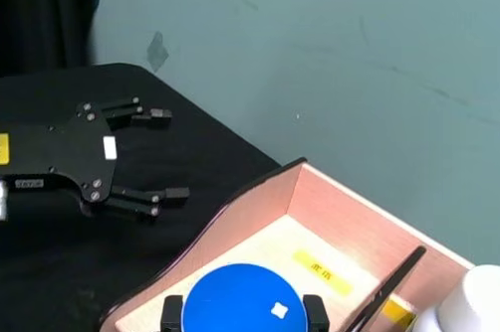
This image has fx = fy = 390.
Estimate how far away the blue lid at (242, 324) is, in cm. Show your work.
True span ~ 4.8 cm
Edges: (182, 324), (306, 324)
Span in the image = 306 - 182 = 124 px
Depth = focal length * true span / span in the image = 390 * 4.8 / 124 = 15.1 cm
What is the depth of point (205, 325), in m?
0.152
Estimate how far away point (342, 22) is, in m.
0.431
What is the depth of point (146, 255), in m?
0.393
